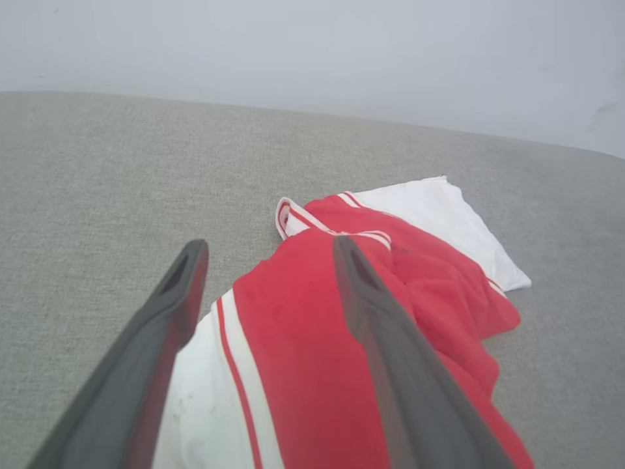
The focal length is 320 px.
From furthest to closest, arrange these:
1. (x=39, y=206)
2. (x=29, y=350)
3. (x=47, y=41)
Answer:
(x=47, y=41), (x=39, y=206), (x=29, y=350)

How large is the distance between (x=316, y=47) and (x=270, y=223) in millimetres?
400

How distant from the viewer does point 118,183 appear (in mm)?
266

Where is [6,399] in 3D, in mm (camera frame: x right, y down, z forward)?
(-167, 92, 156)

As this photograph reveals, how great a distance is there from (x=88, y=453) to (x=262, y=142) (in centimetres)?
33.2

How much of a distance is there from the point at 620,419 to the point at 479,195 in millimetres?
221

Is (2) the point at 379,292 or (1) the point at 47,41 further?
(1) the point at 47,41

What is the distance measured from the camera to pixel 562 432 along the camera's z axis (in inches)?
8.69

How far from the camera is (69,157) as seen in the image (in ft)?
0.912

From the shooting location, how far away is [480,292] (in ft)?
0.737

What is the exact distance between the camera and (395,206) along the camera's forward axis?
0.313 metres

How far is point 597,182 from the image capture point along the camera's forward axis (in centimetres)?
45.7

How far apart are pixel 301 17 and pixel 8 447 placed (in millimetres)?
587

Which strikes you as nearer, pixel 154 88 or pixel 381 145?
pixel 381 145

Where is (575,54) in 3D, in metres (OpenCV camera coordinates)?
(0.488, -0.334, 0.593)

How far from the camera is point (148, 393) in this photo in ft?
0.196

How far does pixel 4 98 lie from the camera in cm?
33.6

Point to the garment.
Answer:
(294, 339)
